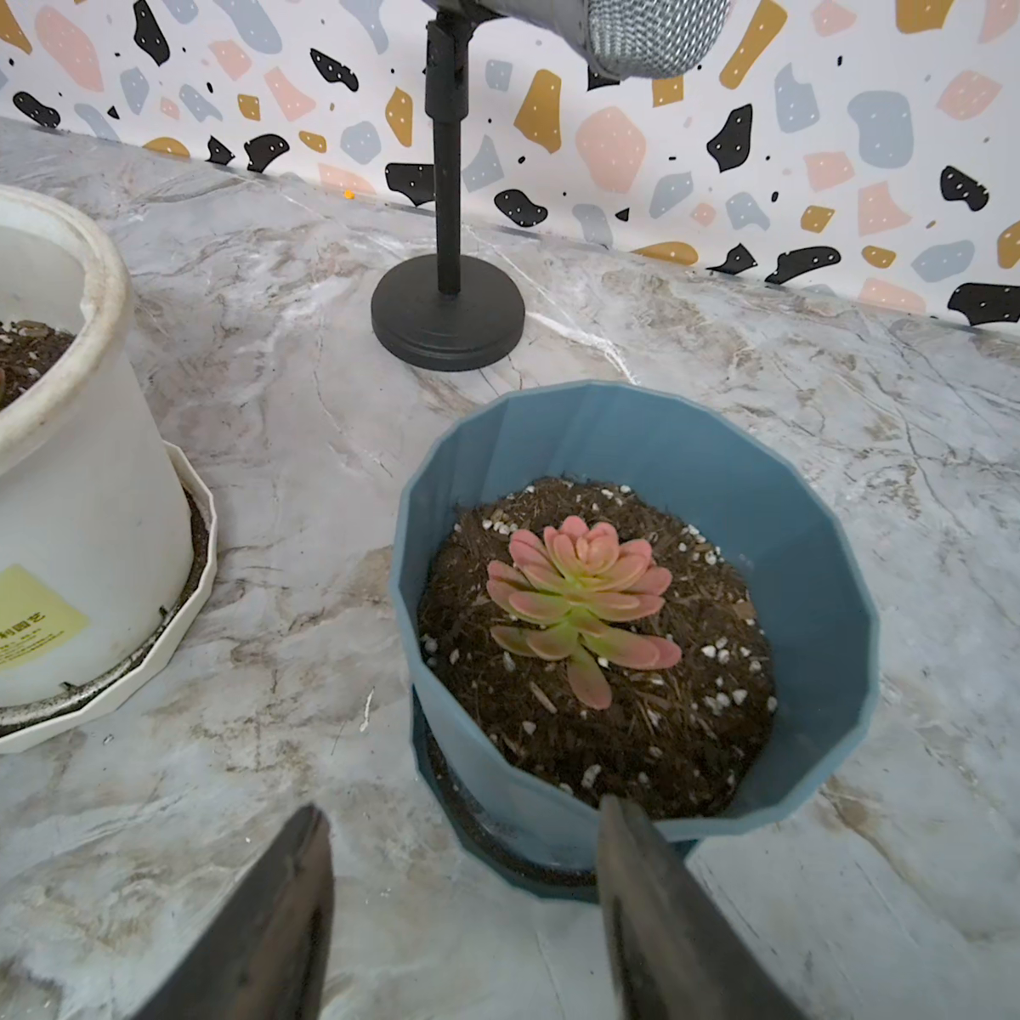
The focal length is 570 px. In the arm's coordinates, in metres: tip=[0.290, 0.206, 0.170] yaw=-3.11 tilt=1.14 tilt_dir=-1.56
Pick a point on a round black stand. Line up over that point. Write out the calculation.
Round black stand: pixel (439, 331)
Where the gripper would land: (458, 925)
Offset right in the image ≈ -0.018 m
Offset up in the image ≈ 0.307 m
Image right, in the arm's axes = (cos(yaw), sin(yaw)) = (cos(-3.11), sin(-3.11)) = (-1.000, -0.032)
Image up, in the arm's axes = (-sin(yaw), cos(yaw)) = (0.032, -1.000)
Move = offset right × image right + offset up × image up = -0.018 × (-1.000, -0.032) + 0.307 × (0.032, -1.000) = (0.028, -0.306) m
Goal = tip + move = (0.290, 0.206) + (0.028, -0.306) = (0.318, -0.100) m
Length of the move = √(0.028² + (-0.306)²) = 0.307 m
Lined up before the move (within 0.02 m)? 0.307 ≥ 0.02, so no
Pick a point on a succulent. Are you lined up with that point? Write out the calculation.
Succulent: pixel (580, 582)
Where the gripper would land: (458, 925)
Offset right in the image ≈ 0.038 m
Offset up in the image ≈ 0.081 m
Image right, in the arm's axes = (cos(yaw), sin(yaw)) = (cos(-3.11), sin(-3.11)) = (-1.000, -0.032)
Image up, in the arm's axes = (-sin(yaw), cos(yaw)) = (0.032, -1.000)
Move = offset right × image right + offset up × image up = 0.038 × (-1.000, -0.032) + 0.081 × (0.032, -1.000) = (-0.035, -0.082) m
Goal = tip + move = (0.290, 0.206) + (-0.035, -0.082) = (0.255, 0.124) m
Length of the move = √((-0.035)² + (-0.082)²) = 0.089 m
Lined up (within 0.02 m)? 0.089 ≥ 0.02, so no
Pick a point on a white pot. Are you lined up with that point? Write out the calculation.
White pot: pixel (31, 529)
Where the gripper would land: (458, 925)
Offset right in the image ≈ -0.141 m
Offset up in the image ≈ 0.091 m
Image right, in the arm's axes = (cos(yaw), sin(yaw)) = (cos(-3.11), sin(-3.11)) = (-1.000, -0.032)
Image up, in the arm's axes = (-sin(yaw), cos(yaw)) = (0.032, -1.000)
Move = offset right × image right + offset up × image up = -0.141 × (-1.000, -0.032) + 0.091 × (0.032, -1.000) = (0.144, -0.086) m
Goal = tip + move = (0.290, 0.206) + (0.144, -0.086) = (0.434, 0.120) m
Length of the move = √(0.144² + (-0.086)²) = 0.168 m
Lined up (within 0.02 m)? 0.168 ≥ 0.02, so no
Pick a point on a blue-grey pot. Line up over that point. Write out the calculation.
Blue-grey pot: pixel (614, 433)
Where the gripper would land: (458, 925)
Offset right in the image ≈ 0.056 m
Offset up in the image ≈ 0.138 m
Image right, in the arm's axes = (cos(yaw), sin(yaw)) = (cos(-3.11), sin(-3.11)) = (-1.000, -0.032)
Image up, in the arm's axes = (-sin(yaw), cos(yaw)) = (0.032, -1.000)
Move = offset right × image right + offset up × image up = 0.056 × (-1.000, -0.032) + 0.138 × (0.032, -1.000) = (-0.052, -0.140) m
Goal = tip + move = (0.290, 0.206) + (-0.052, -0.140) = (0.238, 0.066) m
Length of the move = √((-0.052)² + (-0.140)²) = 0.149 m
Lined up before the move (within 0.02 m)? 0.149 ≥ 0.02, so no
